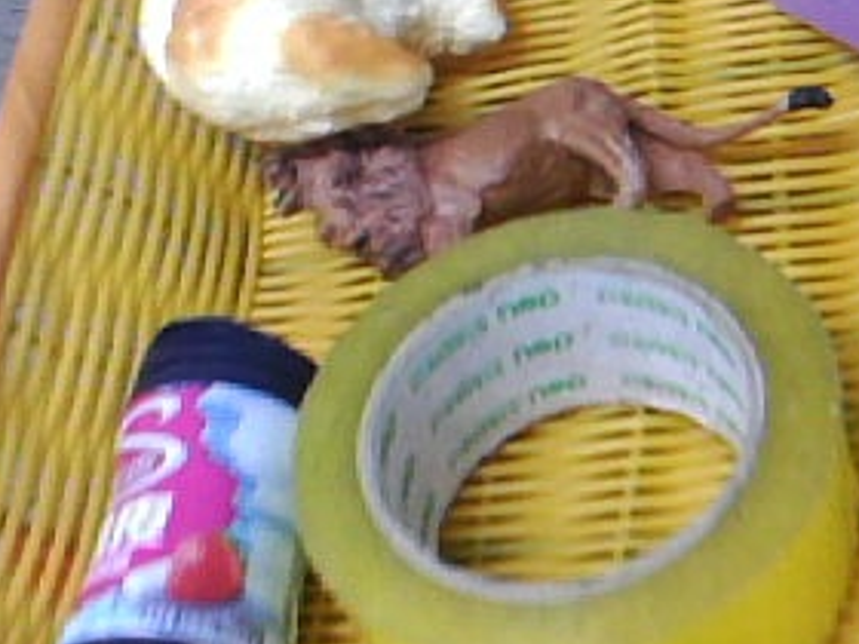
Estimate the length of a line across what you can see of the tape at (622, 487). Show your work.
Real span ≈ 10.6 cm
Endpoints: (304, 545), (845, 448)
Span in the image = √((845 − 304)² + (545 − 448)²) = 550 px
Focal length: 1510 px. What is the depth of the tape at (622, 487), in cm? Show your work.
Depth = focal length × real span / span in the image = 1510 × 10.6 / 550 = 29.1 cm
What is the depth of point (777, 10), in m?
0.41
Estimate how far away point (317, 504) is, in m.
0.30
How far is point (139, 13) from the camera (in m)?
0.40
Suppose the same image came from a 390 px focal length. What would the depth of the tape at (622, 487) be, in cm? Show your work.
Depth = focal length × real span / span in the image = 390 × 10.6 / 550 = 7.5 cm
